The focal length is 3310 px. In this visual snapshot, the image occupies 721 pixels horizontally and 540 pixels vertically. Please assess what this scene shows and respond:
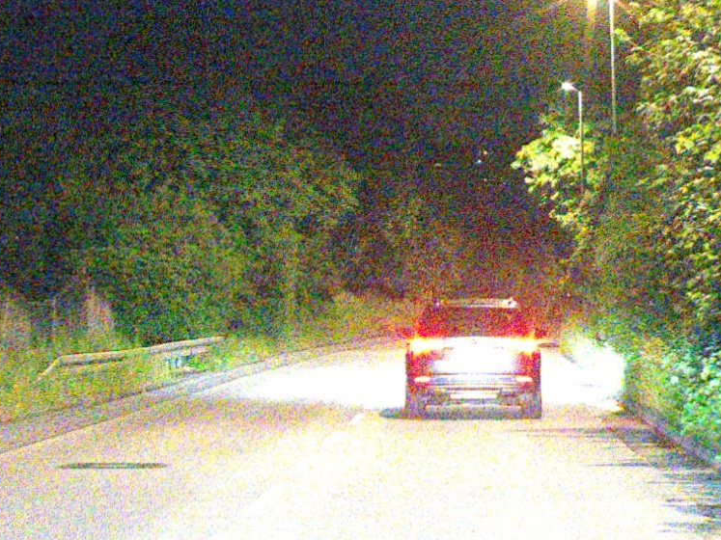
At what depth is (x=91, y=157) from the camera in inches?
3020

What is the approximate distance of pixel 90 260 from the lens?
67679mm

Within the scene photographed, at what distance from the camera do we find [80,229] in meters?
68.1

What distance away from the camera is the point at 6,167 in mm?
74191

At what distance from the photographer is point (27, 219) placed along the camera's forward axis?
2801 inches

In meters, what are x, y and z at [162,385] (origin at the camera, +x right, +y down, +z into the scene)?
(-3.11, 1.80, 52.27)

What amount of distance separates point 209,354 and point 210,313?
2739 millimetres

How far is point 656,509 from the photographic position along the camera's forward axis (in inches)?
977

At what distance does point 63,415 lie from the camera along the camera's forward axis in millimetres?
41352

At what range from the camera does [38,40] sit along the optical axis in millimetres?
78351

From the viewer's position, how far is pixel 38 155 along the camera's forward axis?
74.7m

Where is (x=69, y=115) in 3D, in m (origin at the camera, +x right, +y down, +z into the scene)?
(-6.77, -3.59, 77.79)

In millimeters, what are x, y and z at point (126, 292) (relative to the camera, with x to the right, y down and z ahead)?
(-4400, 425, 62668)
